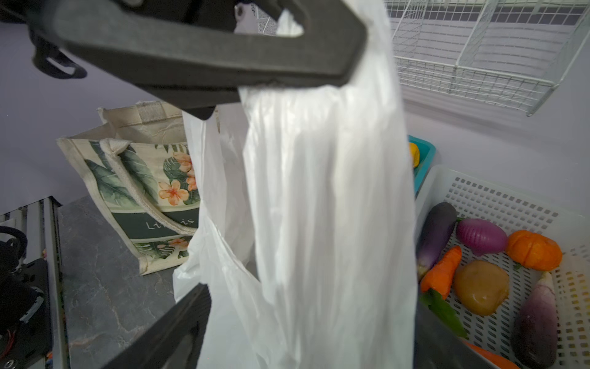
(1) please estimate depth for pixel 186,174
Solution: 285mm
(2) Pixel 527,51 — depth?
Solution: 349mm
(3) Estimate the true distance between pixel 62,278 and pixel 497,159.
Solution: 907mm
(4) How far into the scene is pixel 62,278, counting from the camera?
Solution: 395mm
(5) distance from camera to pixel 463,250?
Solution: 414mm
